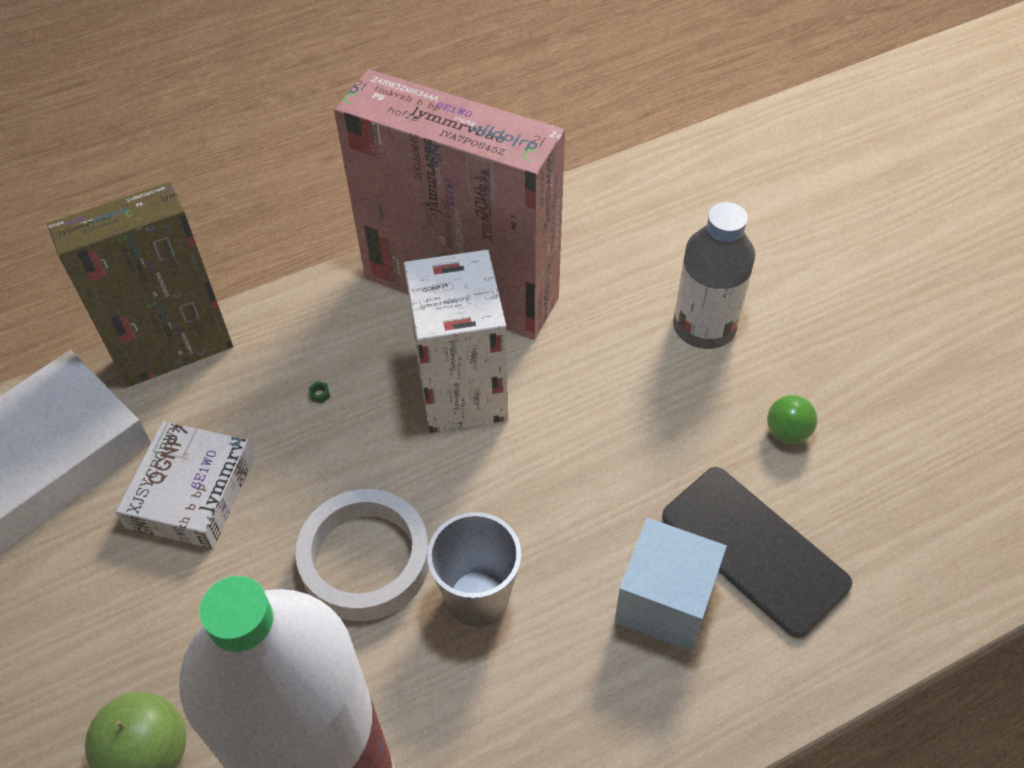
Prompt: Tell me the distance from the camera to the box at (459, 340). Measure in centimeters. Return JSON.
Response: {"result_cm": 81.4}

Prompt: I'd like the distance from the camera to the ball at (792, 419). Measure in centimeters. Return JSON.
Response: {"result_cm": 87.0}

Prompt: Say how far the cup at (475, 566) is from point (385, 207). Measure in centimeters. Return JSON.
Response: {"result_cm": 30.5}

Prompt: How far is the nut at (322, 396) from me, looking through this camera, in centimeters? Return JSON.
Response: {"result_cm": 92.2}

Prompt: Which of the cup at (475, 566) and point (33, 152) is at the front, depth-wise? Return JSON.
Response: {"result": "cup at (475, 566)"}

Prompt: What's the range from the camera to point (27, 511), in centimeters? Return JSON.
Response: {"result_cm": 84.5}

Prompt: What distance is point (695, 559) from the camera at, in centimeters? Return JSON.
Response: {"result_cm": 77.6}

